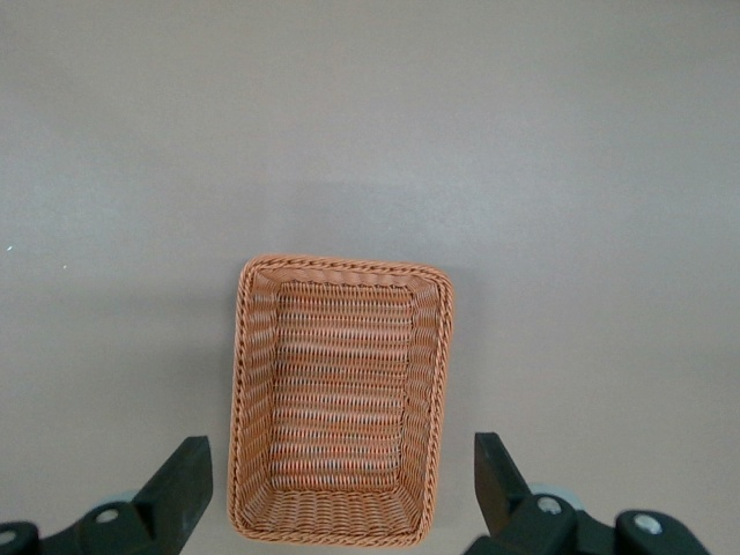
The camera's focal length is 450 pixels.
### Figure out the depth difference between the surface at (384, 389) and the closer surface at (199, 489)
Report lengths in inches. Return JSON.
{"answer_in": 17.1}

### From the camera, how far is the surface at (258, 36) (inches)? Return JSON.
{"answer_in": 21.4}

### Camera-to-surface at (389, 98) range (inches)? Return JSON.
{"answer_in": 21.7}

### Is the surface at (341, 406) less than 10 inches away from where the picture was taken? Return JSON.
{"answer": false}

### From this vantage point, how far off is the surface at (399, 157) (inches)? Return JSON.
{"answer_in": 21.9}

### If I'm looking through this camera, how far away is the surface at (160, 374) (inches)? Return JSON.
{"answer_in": 22.4}

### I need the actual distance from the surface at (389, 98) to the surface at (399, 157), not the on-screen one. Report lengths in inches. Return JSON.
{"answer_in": 2.9}

